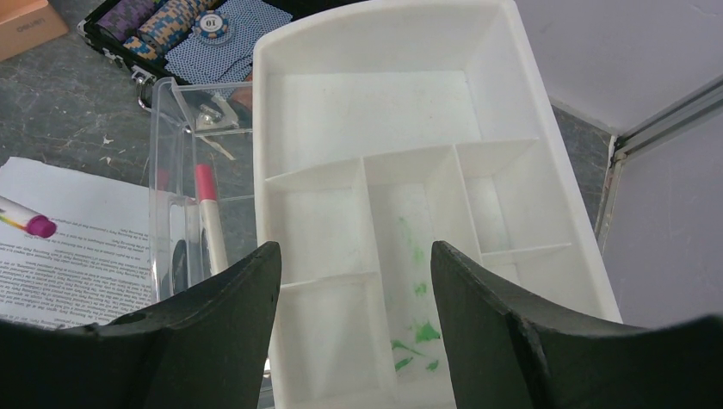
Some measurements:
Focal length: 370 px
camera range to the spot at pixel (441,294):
13 cm.
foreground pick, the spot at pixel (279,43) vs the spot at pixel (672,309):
The spot at pixel (279,43).
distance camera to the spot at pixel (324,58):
26 cm.
